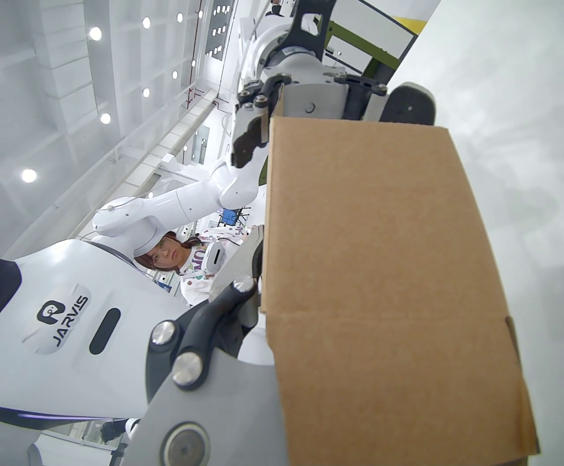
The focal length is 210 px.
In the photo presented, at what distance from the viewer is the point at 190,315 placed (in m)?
0.076

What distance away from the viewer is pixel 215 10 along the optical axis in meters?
5.329

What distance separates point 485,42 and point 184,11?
7.424 metres

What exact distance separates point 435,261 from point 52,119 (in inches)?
218.90

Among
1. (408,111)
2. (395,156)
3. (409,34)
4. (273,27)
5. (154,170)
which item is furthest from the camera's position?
(154,170)

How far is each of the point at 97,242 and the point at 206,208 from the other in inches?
9.32

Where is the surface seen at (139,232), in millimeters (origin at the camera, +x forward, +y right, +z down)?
(488, -324, 32)

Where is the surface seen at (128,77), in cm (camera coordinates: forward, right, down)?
(435.4, -320.1, -307.6)

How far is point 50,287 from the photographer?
0.292 metres

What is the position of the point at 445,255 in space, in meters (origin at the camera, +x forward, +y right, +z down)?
(0.066, 0.056, 0.012)

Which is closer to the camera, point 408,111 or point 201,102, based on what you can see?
point 408,111

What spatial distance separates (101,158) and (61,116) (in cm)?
102.9

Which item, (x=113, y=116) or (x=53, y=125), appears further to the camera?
(x=113, y=116)

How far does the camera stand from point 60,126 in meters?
3.547

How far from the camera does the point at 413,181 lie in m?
0.079

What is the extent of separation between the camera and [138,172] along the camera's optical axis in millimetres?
5234

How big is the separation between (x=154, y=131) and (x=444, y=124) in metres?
6.795

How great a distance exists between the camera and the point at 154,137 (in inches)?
223.22

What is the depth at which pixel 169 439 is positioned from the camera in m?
0.046

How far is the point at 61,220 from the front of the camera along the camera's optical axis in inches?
151.55

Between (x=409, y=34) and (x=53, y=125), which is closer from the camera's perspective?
(x=409, y=34)

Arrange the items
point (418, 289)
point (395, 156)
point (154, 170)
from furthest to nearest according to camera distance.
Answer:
1. point (154, 170)
2. point (395, 156)
3. point (418, 289)

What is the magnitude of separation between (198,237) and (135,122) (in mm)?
5509
